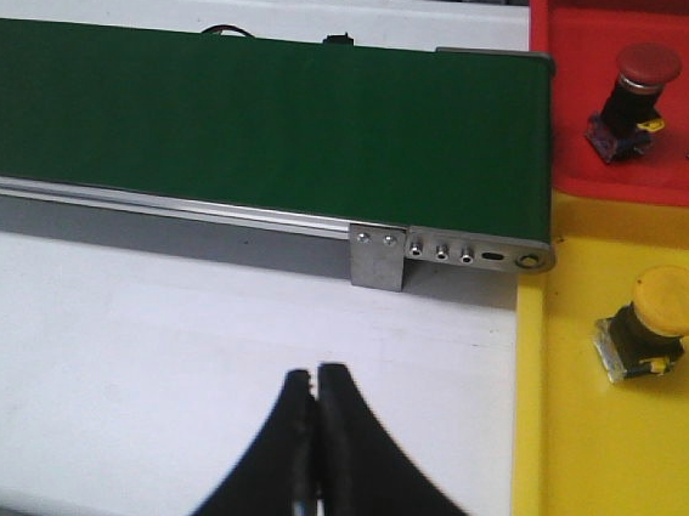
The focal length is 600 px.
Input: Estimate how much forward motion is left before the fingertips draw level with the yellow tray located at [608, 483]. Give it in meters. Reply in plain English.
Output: Looking down the gripper's axis, the fingertips are behind the yellow tray located at [608, 483] by 0.159 meters.
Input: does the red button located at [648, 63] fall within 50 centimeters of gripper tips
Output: Yep
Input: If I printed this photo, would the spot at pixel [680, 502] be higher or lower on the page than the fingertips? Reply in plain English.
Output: The spot at pixel [680, 502] is lower in the photo.
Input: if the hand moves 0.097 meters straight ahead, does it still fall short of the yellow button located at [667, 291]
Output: Yep
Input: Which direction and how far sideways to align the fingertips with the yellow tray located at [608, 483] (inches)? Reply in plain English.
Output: Laterally, the yellow tray located at [608, 483] lies away from the gripper tips by 6.0 inches right.
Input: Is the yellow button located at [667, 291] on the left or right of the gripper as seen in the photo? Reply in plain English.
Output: The side of the gripper that the yellow button located at [667, 291] is on is the right.
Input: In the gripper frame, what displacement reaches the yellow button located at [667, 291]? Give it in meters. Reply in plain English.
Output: In the gripper's own frame, the offset from the fingertips to the yellow button located at [667, 291] is 0.169 meters right, 0.051 meters down and 0.171 meters forward.
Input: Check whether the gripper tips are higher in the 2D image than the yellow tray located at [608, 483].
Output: Yep.
